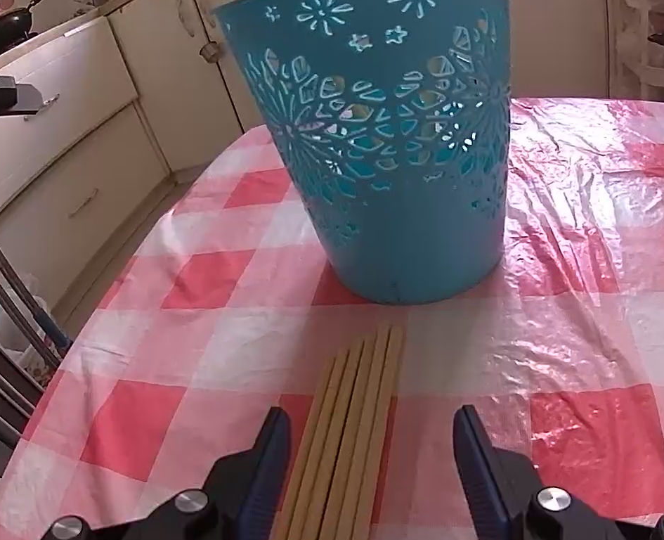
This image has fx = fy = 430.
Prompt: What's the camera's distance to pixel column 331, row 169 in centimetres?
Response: around 17.2 centimeters

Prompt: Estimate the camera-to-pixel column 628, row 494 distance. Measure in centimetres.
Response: around 11.0 centimeters

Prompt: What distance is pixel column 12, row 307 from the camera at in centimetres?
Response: around 51.7 centimeters

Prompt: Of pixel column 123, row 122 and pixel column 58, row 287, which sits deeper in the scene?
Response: pixel column 123, row 122

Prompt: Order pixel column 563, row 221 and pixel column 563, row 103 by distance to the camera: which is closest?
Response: pixel column 563, row 221

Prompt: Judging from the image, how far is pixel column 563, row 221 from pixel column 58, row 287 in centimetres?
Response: around 129.3 centimeters

